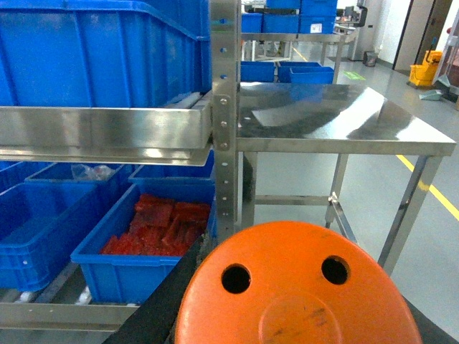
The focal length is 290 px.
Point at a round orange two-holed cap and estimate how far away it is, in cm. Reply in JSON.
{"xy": [285, 282], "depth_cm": 7.1}
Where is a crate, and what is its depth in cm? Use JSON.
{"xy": [51, 206], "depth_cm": 117.8}
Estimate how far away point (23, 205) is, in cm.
114.9
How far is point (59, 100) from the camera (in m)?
0.483
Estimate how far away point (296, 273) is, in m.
0.072
